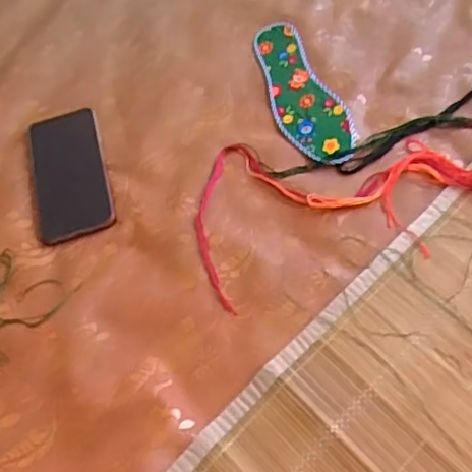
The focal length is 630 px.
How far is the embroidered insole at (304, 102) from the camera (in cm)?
71.7
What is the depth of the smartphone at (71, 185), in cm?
67.0
